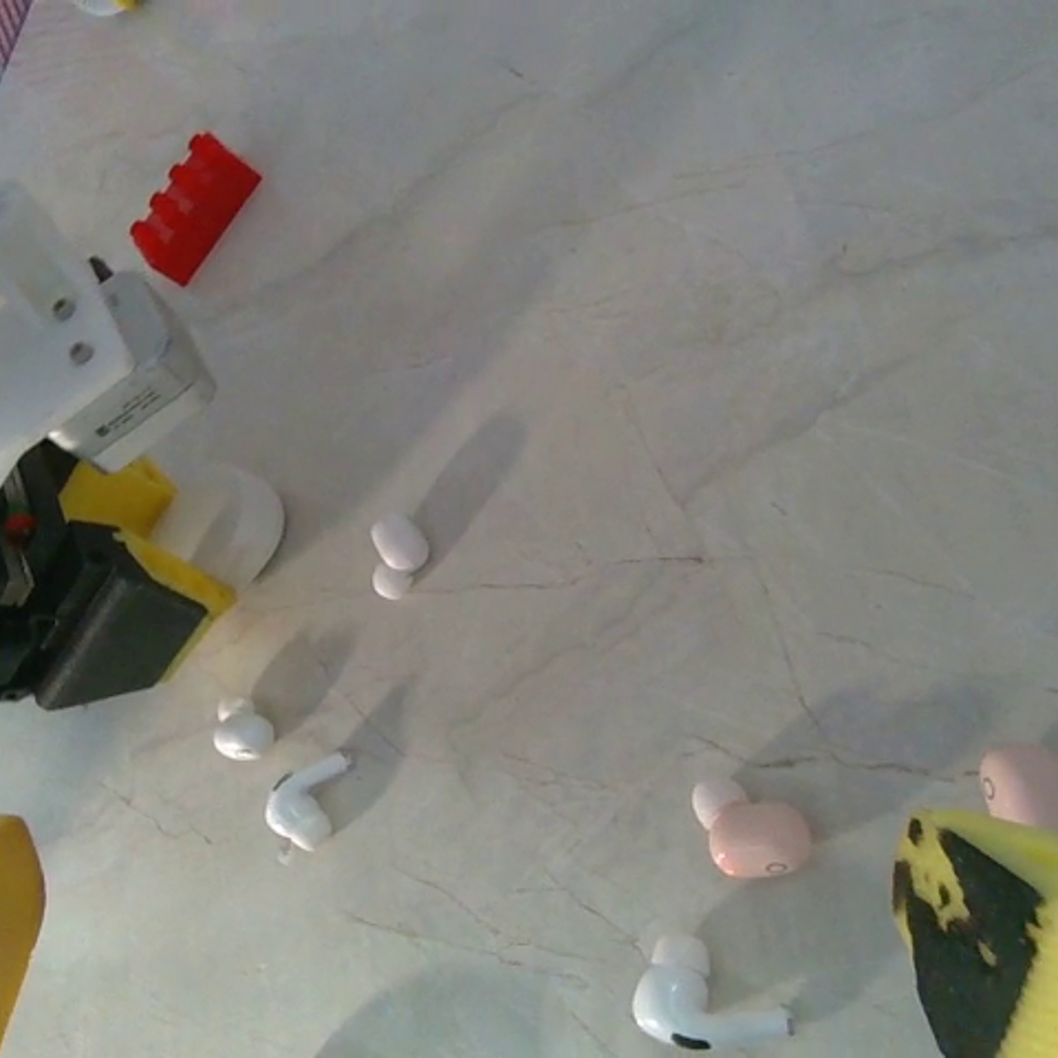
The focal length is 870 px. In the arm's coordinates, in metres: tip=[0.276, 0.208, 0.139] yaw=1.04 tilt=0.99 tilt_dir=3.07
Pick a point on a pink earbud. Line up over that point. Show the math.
Pink earbud: pixel (752, 836)
Where the gripper would land: (779, 868)
Gap right in the picture ~ -0.004 m
Gap up in the picture ~ 0.007 m
Picture right, in the arm's axes = (cos(yaw), sin(yaw)) = (cos(1.04), sin(1.04)) = (0.506, 0.862)
Picture up, in the arm's axes = (-sin(yaw), cos(yaw)) = (-0.862, 0.506)
Move = gap right * picture right + gap up * picture up = -0.004 * (0.506, 0.862) + 0.007 * (-0.862, 0.506) = (-0.008, 0.000) m
Goal = tip + move = (0.276, 0.208) + (-0.008, 0.000) = (0.268, 0.208) m
Length of the move = sqrt((-0.008)**2 + 0.000**2) = 0.008 m
Lined up before the move (within 0.02 m)? 0.008 < 0.02, so yes
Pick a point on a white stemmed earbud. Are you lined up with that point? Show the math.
White stemmed earbud: pixel (303, 799)
Where the gripper would land: (779, 868)
Gap right in the picture ~ -0.143 m
Gap up in the picture ~ 0.024 m
Picture right, in the arm's axes = (cos(yaw), sin(yaw)) = (cos(1.04), sin(1.04)) = (0.506, 0.862)
Picture up, in the arm's axes = (-sin(yaw), cos(yaw)) = (-0.862, 0.506)
Move = gap right * picture right + gap up * picture up = -0.143 * (0.506, 0.862) + 0.024 * (-0.862, 0.506) = (-0.093, -0.111) m
Goal = tip + move = (0.276, 0.208) + (-0.093, -0.111) = (0.183, 0.097) m
Length of the move = sqrt((-0.093)**2 + (-0.111)**2) = 0.145 m
Lined up (within 0.02 m)? 0.145 >= 0.02, so no
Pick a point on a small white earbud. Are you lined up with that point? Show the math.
Small white earbud: pixel (400, 552)
Where the gripper would land: (779, 868)
Gap right in the picture ~ -0.102 m
Gap up in the picture ~ 0.095 m
Picture right, in the arm's axes = (cos(yaw), sin(yaw)) = (cos(1.04), sin(1.04)) = (0.506, 0.862)
Picture up, in the arm's axes = (-sin(yaw), cos(yaw)) = (-0.862, 0.506)
Move = gap right * picture right + gap up * picture up = -0.102 * (0.506, 0.862) + 0.095 * (-0.862, 0.506) = (-0.134, -0.040) m
Goal = tip + move = (0.276, 0.208) + (-0.134, -0.040) = (0.142, 0.168) m
Length of the move = sqrt((-0.134)**2 + (-0.040)**2) = 0.140 m
Lined up (within 0.02 m)? 0.140 >= 0.02, so no
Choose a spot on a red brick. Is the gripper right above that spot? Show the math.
Red brick: pixel (197, 206)
Where the gripper would land: (779, 868)
Gap right in the picture ~ -0.210 m
Gap up in the picture ~ 0.283 m
Picture right, in the arm's axes = (cos(yaw), sin(yaw)) = (cos(1.04), sin(1.04)) = (0.506, 0.862)
Picture up, in the arm's axes = (-sin(yaw), cos(yaw)) = (-0.862, 0.506)
Move = gap right * picture right + gap up * picture up = -0.210 * (0.506, 0.862) + 0.283 * (-0.862, 0.506) = (-0.350, -0.038) m
Goal = tip + move = (0.276, 0.208) + (-0.350, -0.038) = (-0.074, 0.170) m
Length of the move = sqrt((-0.350)**2 + (-0.038)**2) = 0.352 m
Lined up (within 0.02 m)? 0.352 >= 0.02, so no
